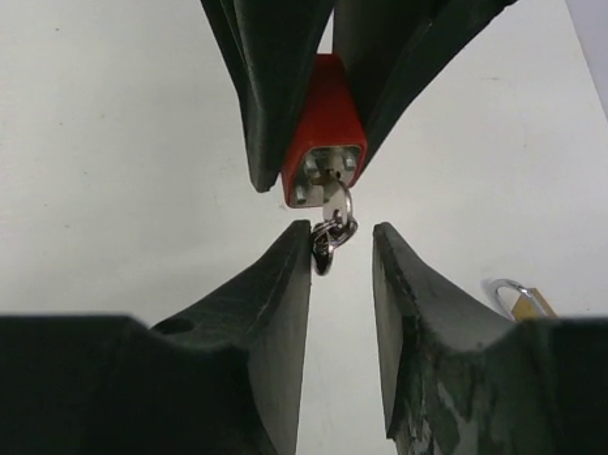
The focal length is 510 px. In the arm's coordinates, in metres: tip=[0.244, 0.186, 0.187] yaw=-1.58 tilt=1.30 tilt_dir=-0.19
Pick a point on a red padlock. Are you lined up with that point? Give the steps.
Red padlock: pixel (329, 144)
Where the gripper would land, going straight down: (176, 298)
Error right in the picture ~ -0.019 m (measured parallel to the ground, though from here the point appears right of the landing spot)
Error up in the picture ~ 0.015 m
Picture right, in the arm's axes = (cos(yaw), sin(yaw)) = (cos(-1.58), sin(-1.58)) = (-0.009, -1.000)
Picture up, in the arm's axes = (-sin(yaw), cos(yaw)) = (1.000, -0.009)
Move = error right * picture right + error up * picture up = -0.019 * (-0.009, -1.000) + 0.015 * (1.000, -0.009) = (0.015, 0.019) m
New position = tip + move = (0.244, 0.186) + (0.015, 0.019) = (0.259, 0.205) m
Length of the move = sqrt(0.015**2 + 0.019**2) = 0.024 m
Lined up (within 0.02 m)? 0.024 >= 0.02, so no
